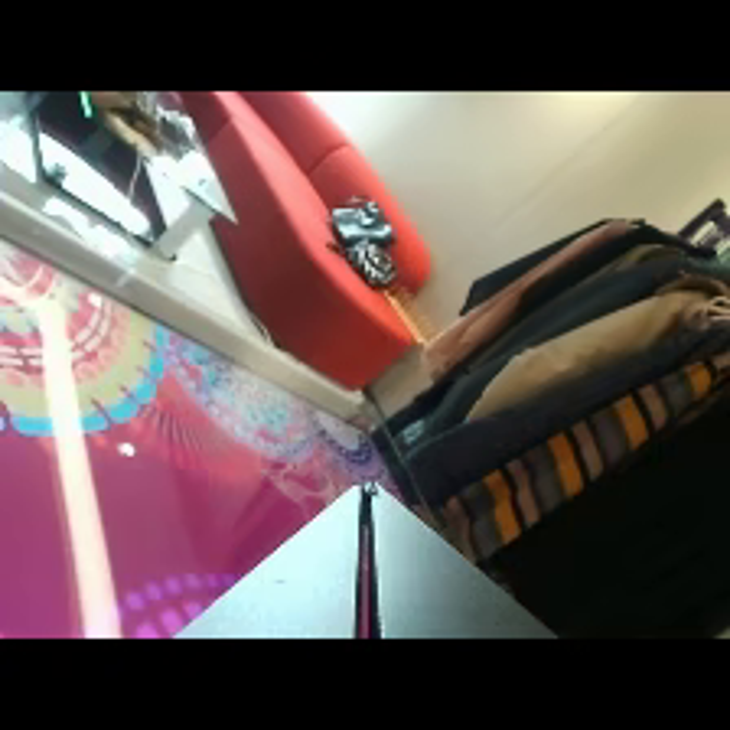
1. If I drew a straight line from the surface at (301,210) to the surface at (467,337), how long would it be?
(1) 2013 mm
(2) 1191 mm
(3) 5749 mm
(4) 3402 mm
(1) 2013 mm
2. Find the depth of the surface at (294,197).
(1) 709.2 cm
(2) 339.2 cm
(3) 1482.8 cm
(2) 339.2 cm
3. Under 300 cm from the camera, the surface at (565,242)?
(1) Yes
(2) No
(1) Yes
